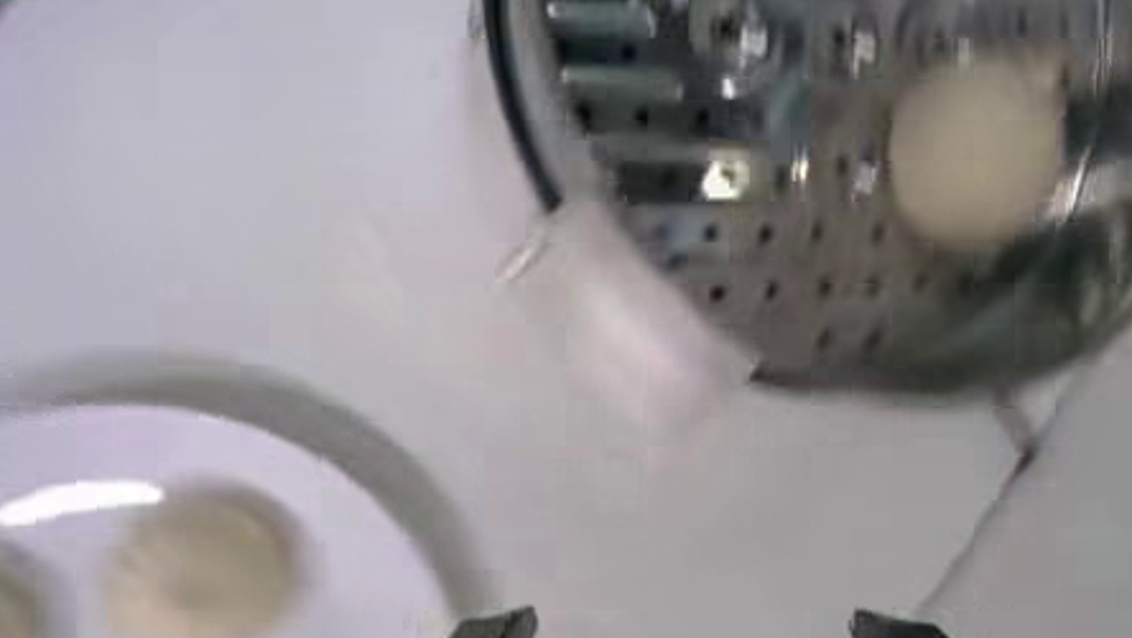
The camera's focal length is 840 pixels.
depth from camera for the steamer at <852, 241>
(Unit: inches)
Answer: Roughly 14.0 inches from the viewpoint.
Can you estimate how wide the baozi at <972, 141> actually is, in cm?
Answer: Best guess: 6.9 centimetres.
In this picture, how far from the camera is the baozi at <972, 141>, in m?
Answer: Depth: 0.332 metres.
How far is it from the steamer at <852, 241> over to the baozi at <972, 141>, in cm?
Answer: Estimated: 6.0 centimetres.
